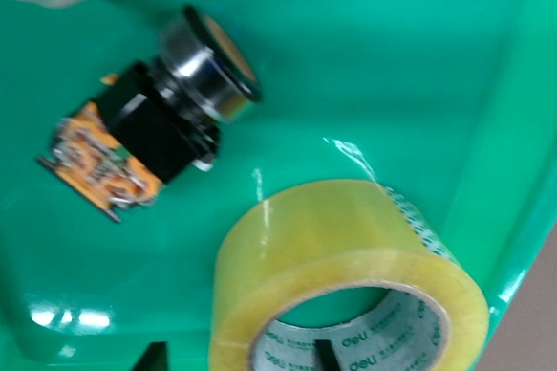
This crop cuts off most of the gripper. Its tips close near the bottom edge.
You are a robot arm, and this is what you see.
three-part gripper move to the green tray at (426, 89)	right: 71 mm, up: 112 mm, back: 17 mm
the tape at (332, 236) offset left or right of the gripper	right: 34 mm
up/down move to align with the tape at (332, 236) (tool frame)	up: 59 mm
